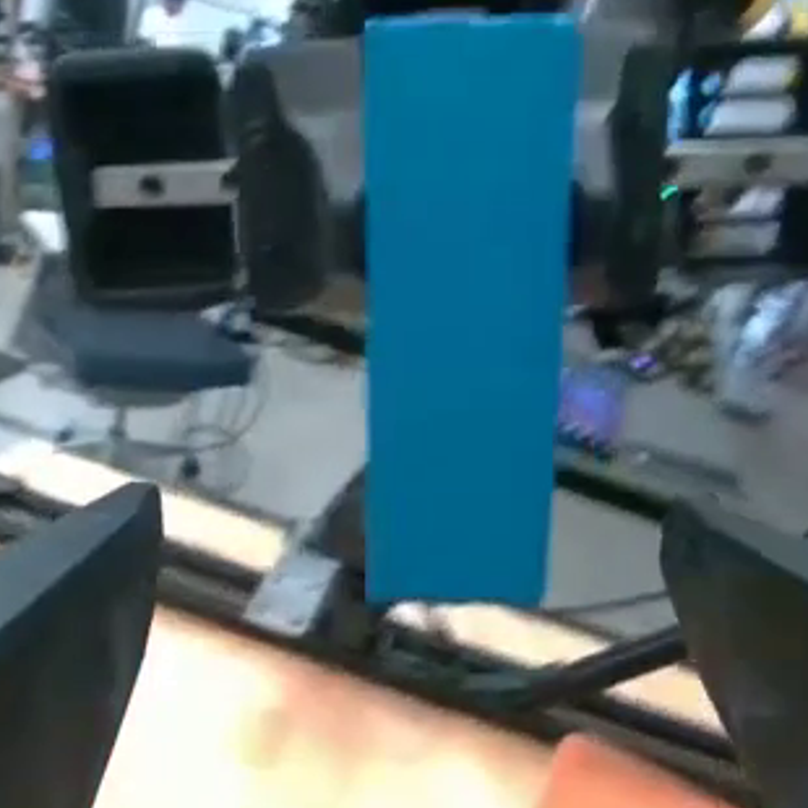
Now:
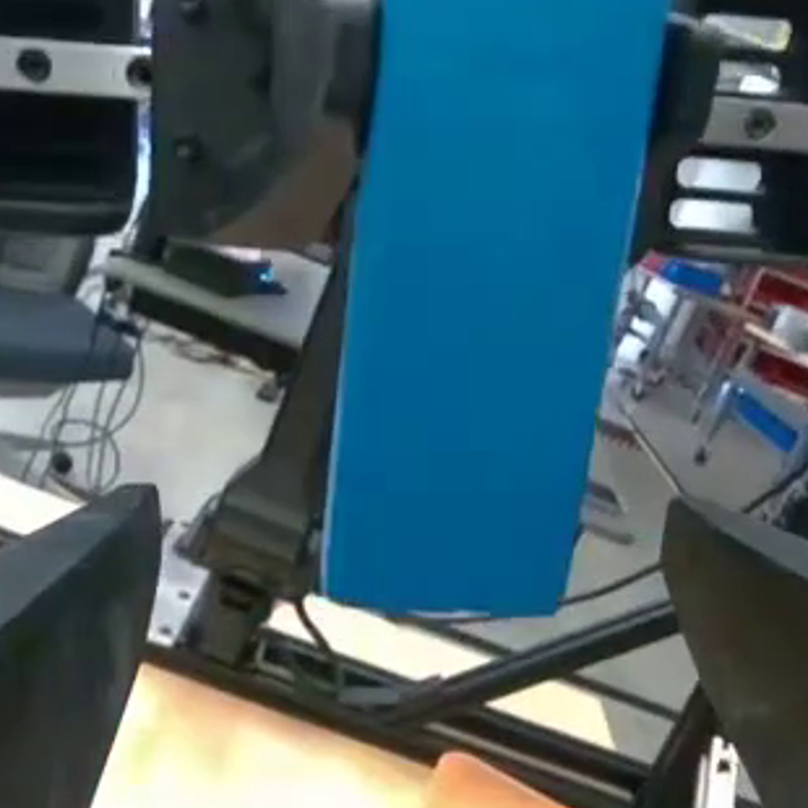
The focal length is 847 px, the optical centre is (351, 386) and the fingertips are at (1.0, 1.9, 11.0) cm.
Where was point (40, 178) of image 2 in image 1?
[161, 266]
